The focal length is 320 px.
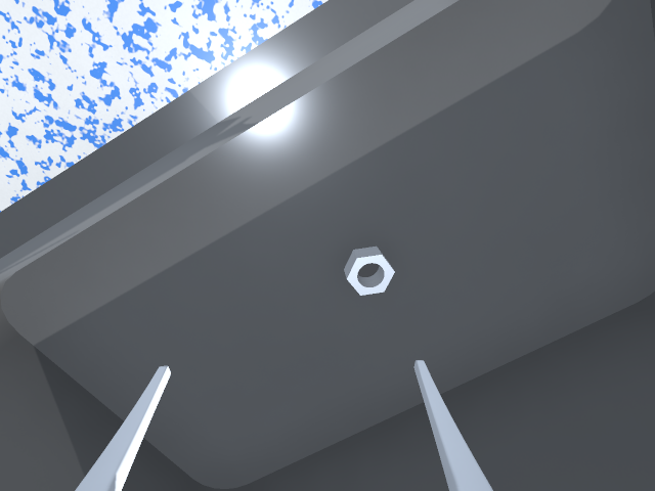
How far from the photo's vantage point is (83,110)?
12.2 cm

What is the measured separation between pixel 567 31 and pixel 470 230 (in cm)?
8.5

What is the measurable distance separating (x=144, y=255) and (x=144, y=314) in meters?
0.03

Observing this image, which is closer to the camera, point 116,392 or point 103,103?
point 103,103

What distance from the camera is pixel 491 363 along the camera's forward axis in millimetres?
184

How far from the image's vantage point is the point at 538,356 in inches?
7.05

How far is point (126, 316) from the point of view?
15.3 centimetres

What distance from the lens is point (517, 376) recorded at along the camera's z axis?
0.576ft

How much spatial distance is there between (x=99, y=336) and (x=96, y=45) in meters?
0.13

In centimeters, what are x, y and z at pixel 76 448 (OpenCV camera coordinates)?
(-11.8, 9.5, 15.0)

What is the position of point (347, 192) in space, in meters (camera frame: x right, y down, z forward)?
(0.009, -0.023, 0.140)

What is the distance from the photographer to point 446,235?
0.15 m

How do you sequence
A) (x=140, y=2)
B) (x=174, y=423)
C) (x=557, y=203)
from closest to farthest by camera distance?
(x=140, y=2)
(x=557, y=203)
(x=174, y=423)

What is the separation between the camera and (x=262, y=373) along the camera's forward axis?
6.81 inches

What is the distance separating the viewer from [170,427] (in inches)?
7.15

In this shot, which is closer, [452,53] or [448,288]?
[452,53]

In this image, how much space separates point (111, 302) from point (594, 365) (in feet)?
0.78
